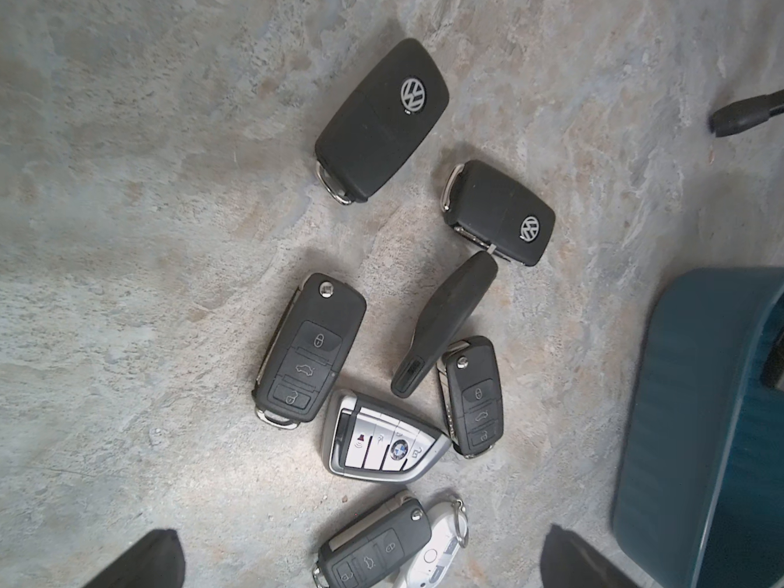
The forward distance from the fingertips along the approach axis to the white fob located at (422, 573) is 8.2 cm.
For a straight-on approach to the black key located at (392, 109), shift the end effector 1.1 cm right and 8.8 cm up.
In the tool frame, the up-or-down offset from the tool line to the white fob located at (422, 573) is 14.4 cm down.
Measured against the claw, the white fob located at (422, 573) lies right.
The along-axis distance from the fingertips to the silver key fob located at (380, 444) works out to 8.9 cm.
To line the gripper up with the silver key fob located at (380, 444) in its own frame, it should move 0.8 cm right and 5.5 cm down.
